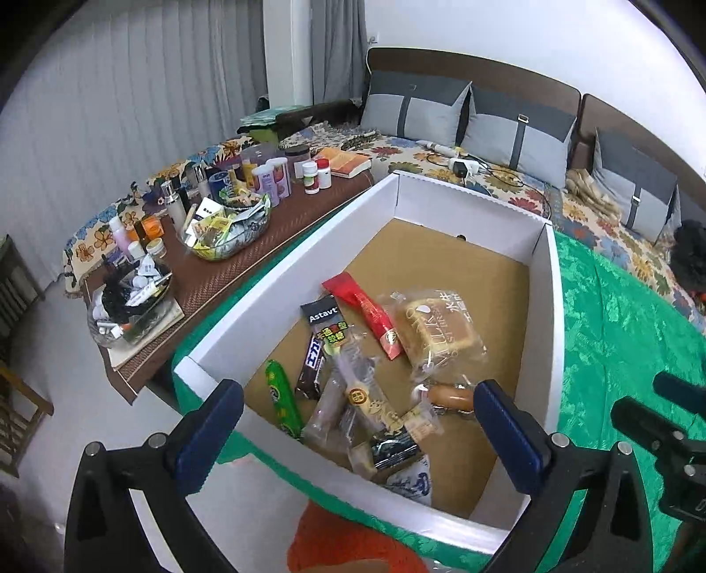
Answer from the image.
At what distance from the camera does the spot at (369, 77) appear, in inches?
47.0 inches.

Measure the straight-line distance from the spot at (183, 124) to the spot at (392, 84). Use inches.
75.9 inches.

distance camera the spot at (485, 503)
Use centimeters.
18.2 centimeters.

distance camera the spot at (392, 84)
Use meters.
1.109 meters.

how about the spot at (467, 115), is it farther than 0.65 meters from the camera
Yes.

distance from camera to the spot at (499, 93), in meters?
0.896 meters.

